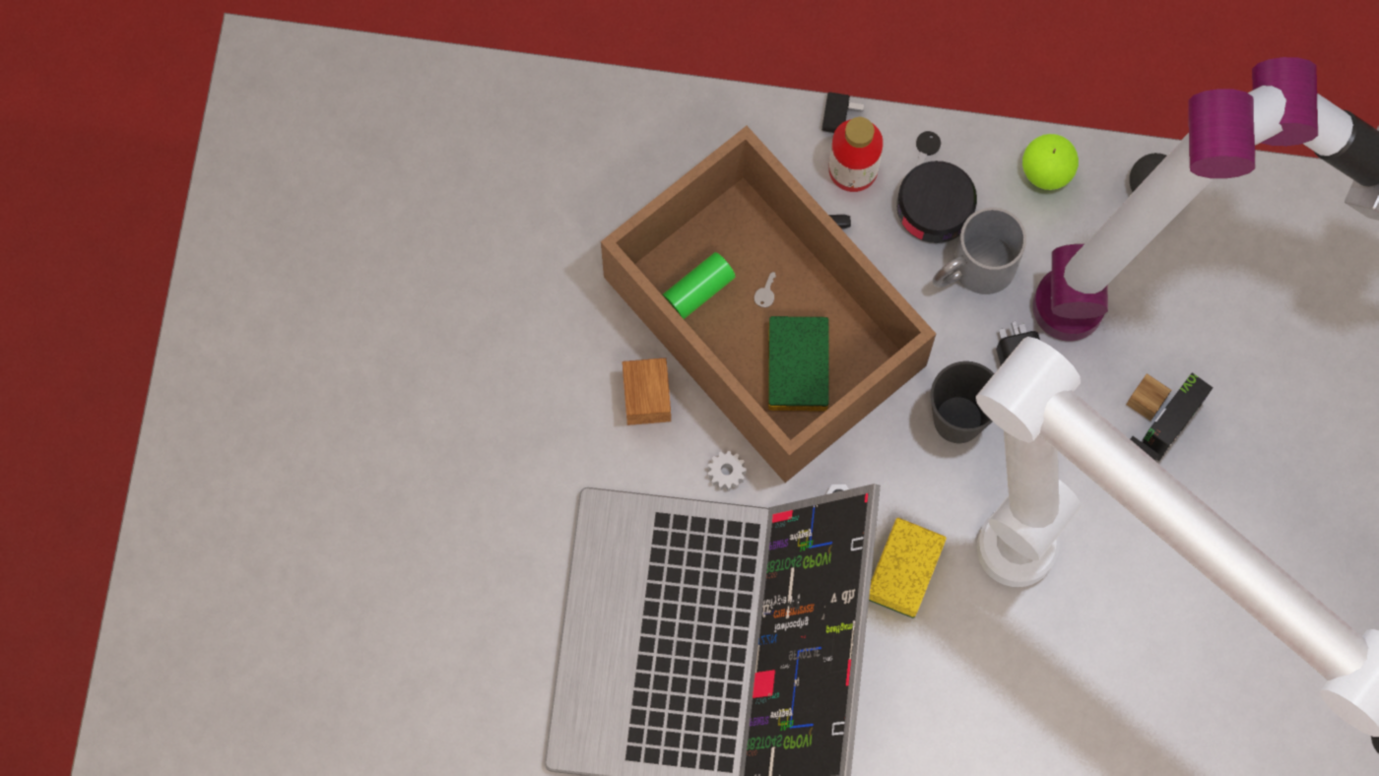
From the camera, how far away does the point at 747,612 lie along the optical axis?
9.505ft

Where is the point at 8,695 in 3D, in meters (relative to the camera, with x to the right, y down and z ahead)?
(-0.902, 0.408, 3.689)

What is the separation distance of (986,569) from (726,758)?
0.34 m

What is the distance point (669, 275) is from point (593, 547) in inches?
12.29

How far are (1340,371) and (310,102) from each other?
115.4 centimetres

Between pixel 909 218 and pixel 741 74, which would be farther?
pixel 741 74

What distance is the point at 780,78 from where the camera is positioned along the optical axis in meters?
3.93

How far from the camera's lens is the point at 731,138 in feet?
9.59

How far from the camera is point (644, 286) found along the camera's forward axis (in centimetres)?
288.0

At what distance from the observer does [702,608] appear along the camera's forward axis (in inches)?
114.06

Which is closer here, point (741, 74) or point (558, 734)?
point (558, 734)

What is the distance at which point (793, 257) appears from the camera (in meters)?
3.01

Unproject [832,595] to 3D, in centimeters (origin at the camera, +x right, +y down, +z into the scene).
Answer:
(14.3, 20.8, 278.9)

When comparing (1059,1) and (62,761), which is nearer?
(62,761)

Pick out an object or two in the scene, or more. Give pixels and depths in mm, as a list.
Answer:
- sponge (798, 363): 2953 mm
- bottle (855, 155): 2947 mm

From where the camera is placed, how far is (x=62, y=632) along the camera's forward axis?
371.2 centimetres

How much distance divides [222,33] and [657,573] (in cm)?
78.0

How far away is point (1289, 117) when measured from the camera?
98.56 inches
